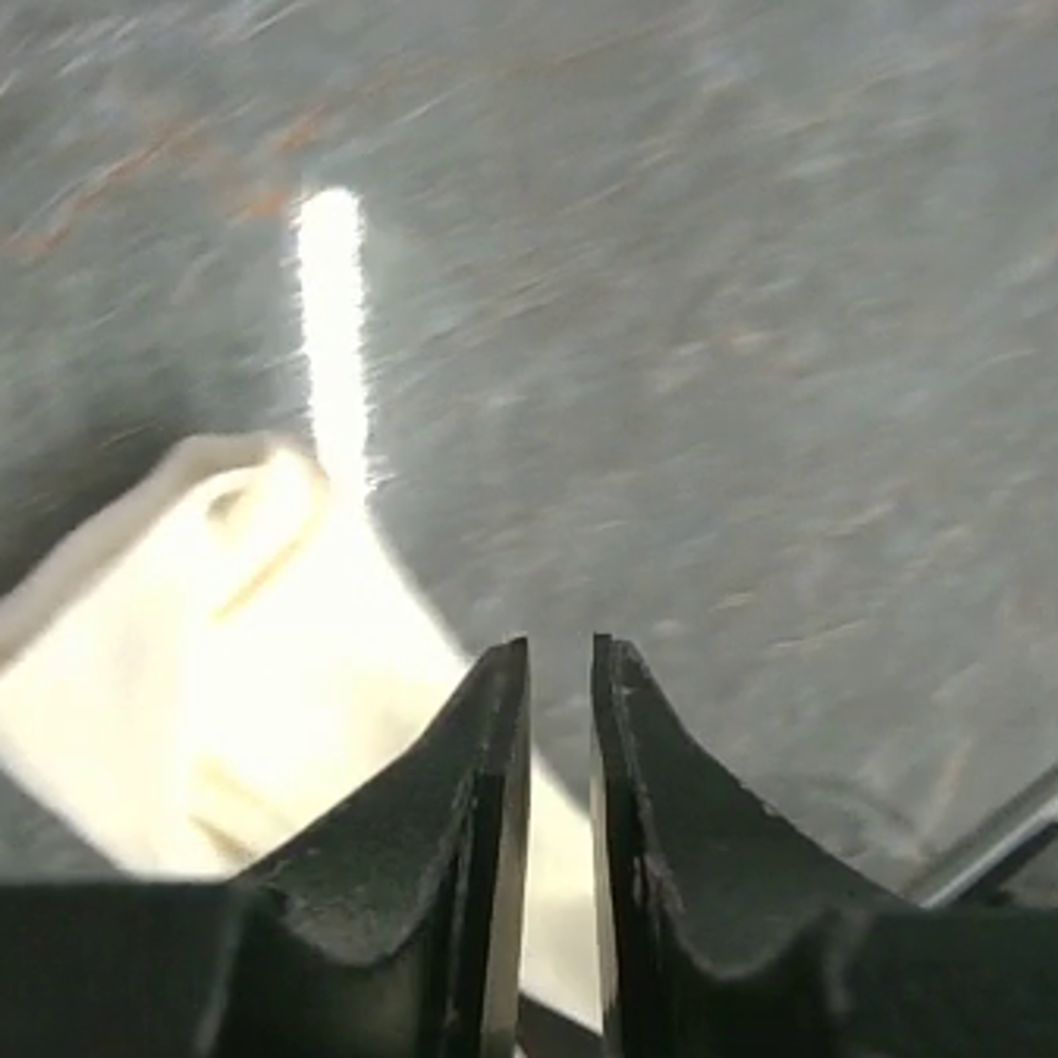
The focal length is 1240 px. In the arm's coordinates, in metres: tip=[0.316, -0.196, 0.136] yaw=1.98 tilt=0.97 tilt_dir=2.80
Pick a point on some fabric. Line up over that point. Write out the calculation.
Fabric: at (221, 654)
Where the gripper would land: (85, 499)
Gap right in the image ≈ 0.023 m
Gap up in the image ≈ -0.036 m
Image right, in the arm's axes = (cos(yaw), sin(yaw)) = (cos(1.98), sin(1.98)) = (-0.398, 0.917)
Image up, in the arm's axes = (-sin(yaw), cos(yaw)) = (-0.917, -0.398)
Move = gap right × image right + gap up × image up = 0.023 × (-0.398, 0.917) + (-0.036) × (-0.917, -0.398) = (0.024, 0.035) m
New position = tip + move = (0.316, -0.196) + (0.024, 0.035) = (0.340, -0.161) m
Length of the move = √(0.024² + 0.035²) = 0.042 m
Lined up before moving (within 0.02 m)? 0.042 ≥ 0.02, so no
